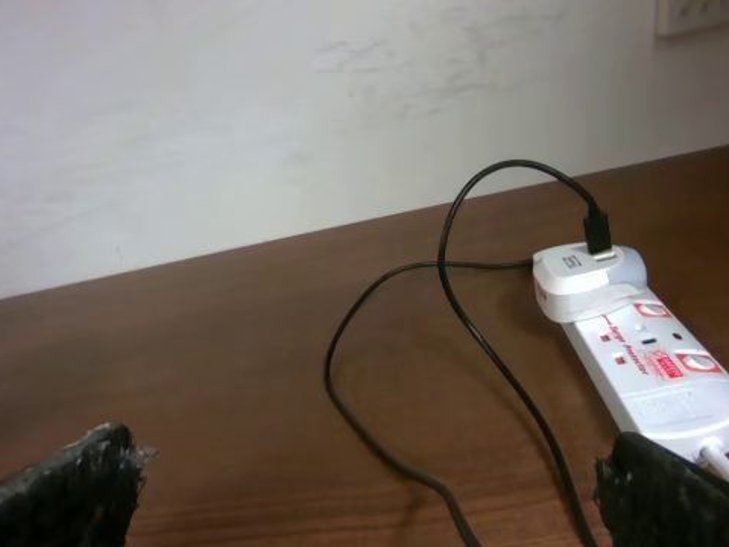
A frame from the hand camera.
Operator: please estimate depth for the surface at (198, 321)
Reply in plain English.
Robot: In camera coordinates, the surface at (198, 321) has a depth of 512 mm.
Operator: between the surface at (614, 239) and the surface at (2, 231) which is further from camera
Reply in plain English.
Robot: Between the surface at (2, 231) and the surface at (614, 239), the one that lies farther from the camera is the surface at (2, 231).
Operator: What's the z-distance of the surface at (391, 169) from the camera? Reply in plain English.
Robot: The surface at (391, 169) has a depth from the camera of 605 mm.
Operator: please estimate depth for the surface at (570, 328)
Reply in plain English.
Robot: From where the picture was taken, the surface at (570, 328) is about 338 mm away.
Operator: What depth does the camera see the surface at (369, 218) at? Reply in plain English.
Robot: By my estimate, the surface at (369, 218) is 636 mm from the camera.
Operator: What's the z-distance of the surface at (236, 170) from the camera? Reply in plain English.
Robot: Looking through the camera, the surface at (236, 170) is about 607 mm away.
